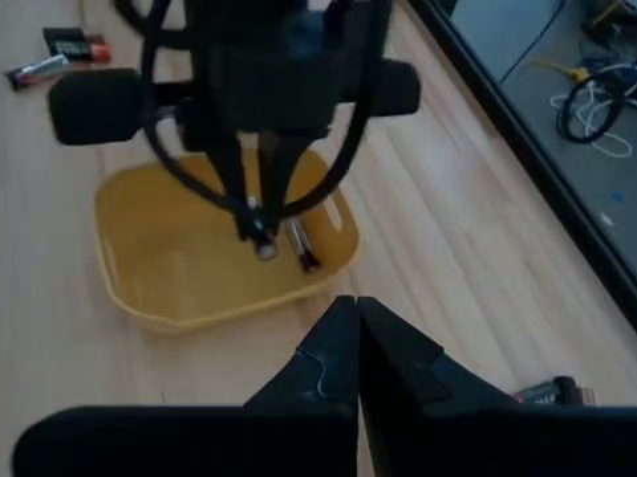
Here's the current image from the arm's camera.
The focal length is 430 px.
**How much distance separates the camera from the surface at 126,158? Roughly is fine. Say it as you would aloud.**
Thirteen inches

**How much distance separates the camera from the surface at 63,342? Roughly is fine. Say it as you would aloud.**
Ten inches

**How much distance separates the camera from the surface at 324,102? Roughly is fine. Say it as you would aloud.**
Seven inches

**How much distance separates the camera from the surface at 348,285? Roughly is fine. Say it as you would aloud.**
Thirteen inches

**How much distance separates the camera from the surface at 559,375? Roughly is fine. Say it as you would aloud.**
Thirteen inches

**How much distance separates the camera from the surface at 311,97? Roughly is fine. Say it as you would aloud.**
Seven inches

